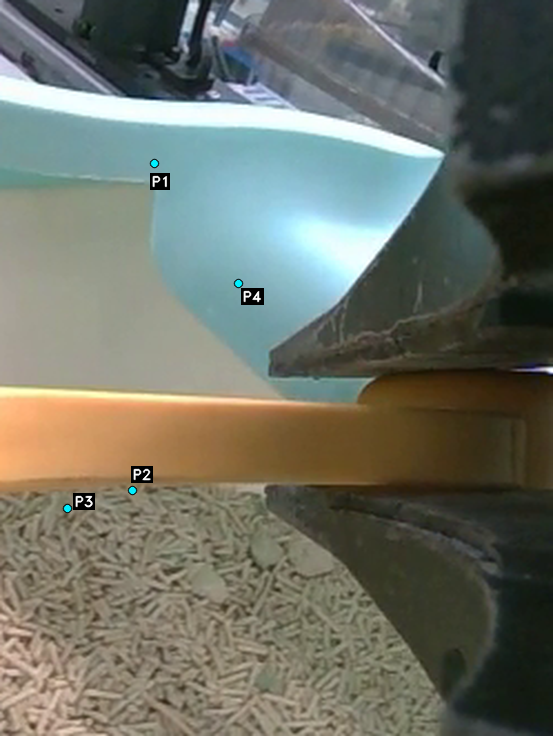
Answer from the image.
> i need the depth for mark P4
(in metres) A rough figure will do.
0.18
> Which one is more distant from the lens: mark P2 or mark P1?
mark P2
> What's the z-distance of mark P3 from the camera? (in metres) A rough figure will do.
0.21
